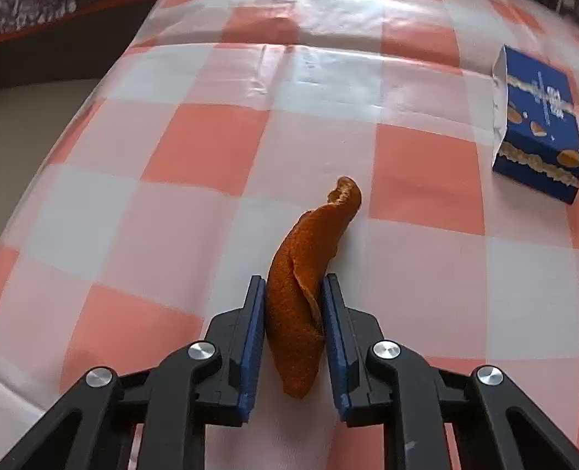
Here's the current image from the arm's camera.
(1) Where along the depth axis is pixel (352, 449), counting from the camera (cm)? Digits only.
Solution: 11
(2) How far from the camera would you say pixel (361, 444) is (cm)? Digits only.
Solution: 11
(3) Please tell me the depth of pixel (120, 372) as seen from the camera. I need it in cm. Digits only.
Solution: 12
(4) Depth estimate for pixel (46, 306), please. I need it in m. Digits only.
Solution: 0.14
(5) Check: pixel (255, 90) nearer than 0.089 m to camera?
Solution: Nope
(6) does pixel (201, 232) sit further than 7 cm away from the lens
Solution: Yep
